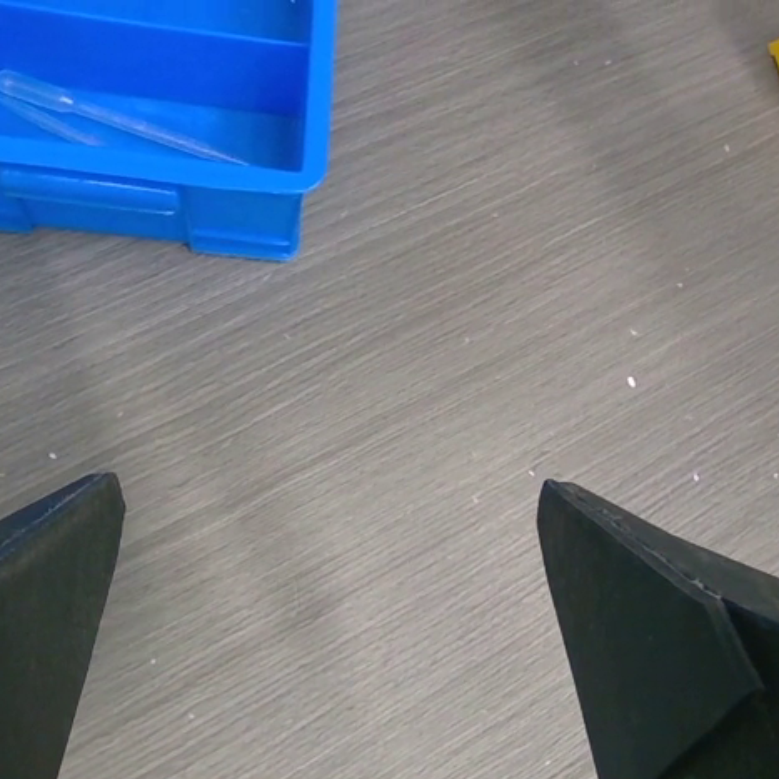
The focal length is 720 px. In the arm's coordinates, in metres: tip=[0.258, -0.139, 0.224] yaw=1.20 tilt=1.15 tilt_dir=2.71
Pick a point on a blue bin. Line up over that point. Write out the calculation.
Blue bin: pixel (209, 67)
Where the gripper would land: (272, 557)
Error right in the picture ≈ -0.040 m
Error up in the picture ≈ 0.238 m
Picture right, in the arm's axes = (cos(yaw), sin(yaw)) = (cos(1.20), sin(1.20)) = (0.362, 0.932)
Picture up, in the arm's axes = (-sin(yaw), cos(yaw)) = (-0.932, 0.362)
Move = error right · picture right + error up · picture up = -0.040 · (0.362, 0.932) + 0.238 · (-0.932, 0.362) = (-0.236, 0.049) m
Goal = tip + move = (0.258, -0.139) + (-0.236, 0.049) = (0.022, -0.090) m
Length of the move = √((-0.236)² + 0.049²) = 0.241 m
Already lined up (within 0.02 m)? 0.241 ≥ 0.02, so no
